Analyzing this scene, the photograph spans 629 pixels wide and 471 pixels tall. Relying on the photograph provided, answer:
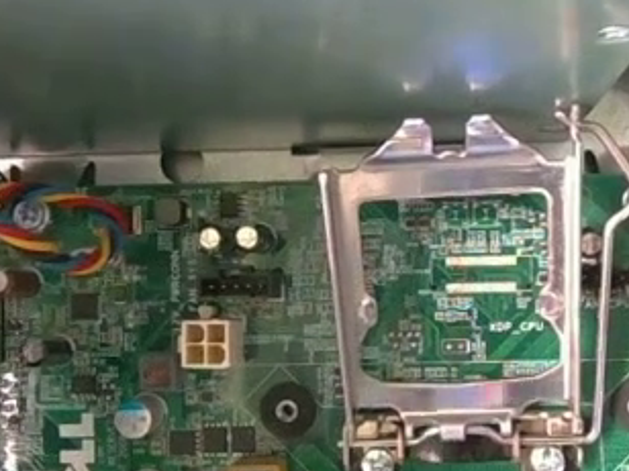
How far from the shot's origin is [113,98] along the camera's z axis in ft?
0.462

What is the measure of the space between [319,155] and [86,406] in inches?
2.94

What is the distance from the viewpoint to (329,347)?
0.173m

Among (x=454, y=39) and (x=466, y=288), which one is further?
(x=466, y=288)

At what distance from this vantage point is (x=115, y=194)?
182mm

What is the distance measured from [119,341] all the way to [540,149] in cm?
9.8

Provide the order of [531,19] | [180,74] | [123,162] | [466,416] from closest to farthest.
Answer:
1. [531,19]
2. [180,74]
3. [466,416]
4. [123,162]

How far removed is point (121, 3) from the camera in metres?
0.096

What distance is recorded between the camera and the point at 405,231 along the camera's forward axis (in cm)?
17.2

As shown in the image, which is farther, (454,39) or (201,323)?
(201,323)

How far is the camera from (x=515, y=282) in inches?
6.61

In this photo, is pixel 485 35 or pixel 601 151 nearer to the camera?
pixel 485 35

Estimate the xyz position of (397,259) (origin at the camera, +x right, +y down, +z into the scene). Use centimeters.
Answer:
(1.8, 0.5, 17.2)

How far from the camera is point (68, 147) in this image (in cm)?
18.3

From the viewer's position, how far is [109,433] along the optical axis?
179 millimetres

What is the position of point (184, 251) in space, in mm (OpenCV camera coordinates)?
(-27, 4, 179)

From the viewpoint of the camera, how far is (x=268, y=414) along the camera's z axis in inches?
6.83

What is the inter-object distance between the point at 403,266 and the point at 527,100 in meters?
0.049

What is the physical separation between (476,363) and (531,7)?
0.092 meters

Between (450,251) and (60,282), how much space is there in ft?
0.279

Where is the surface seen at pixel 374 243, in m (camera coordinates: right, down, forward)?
(0.013, 0.002, 0.173)

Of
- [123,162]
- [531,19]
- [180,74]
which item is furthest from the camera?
[123,162]

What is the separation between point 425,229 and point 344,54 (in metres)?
0.066
